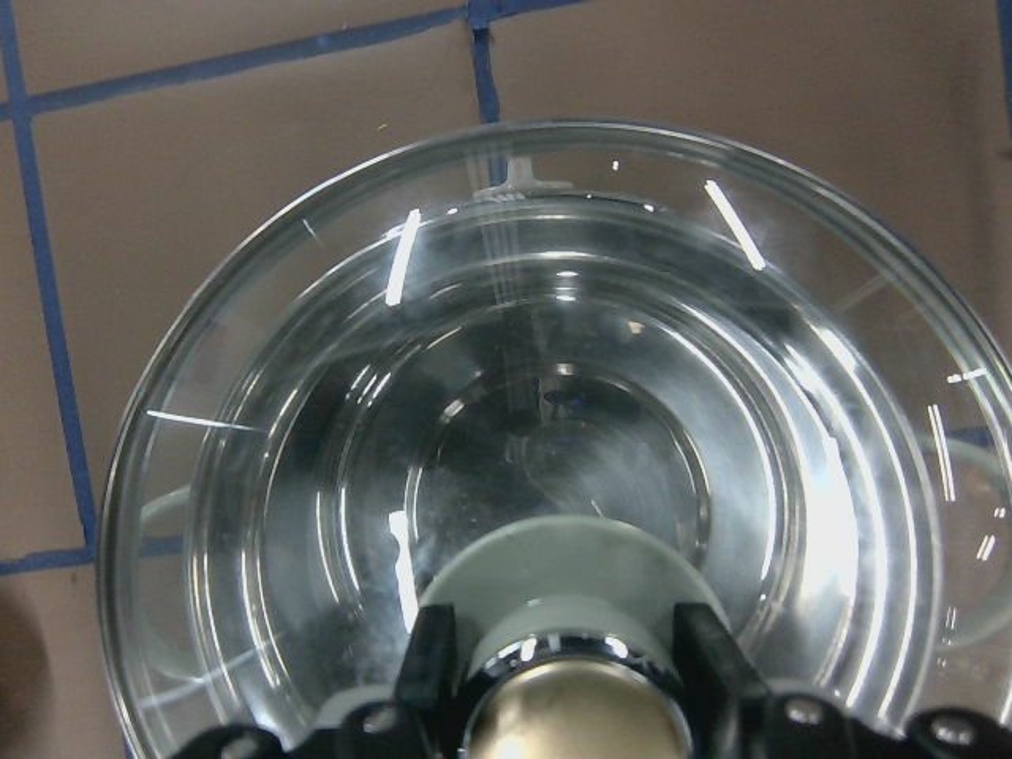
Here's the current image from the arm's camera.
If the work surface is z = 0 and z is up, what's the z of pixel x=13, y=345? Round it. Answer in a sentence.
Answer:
Relative to the work surface, the height of pixel x=13, y=345 is 0 cm.
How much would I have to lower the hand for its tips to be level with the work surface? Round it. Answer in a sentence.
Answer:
To bring its tips level with the work surface, the hand must descend 20 cm.
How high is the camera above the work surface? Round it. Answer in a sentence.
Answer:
The lens's height over the work surface is 36 cm.
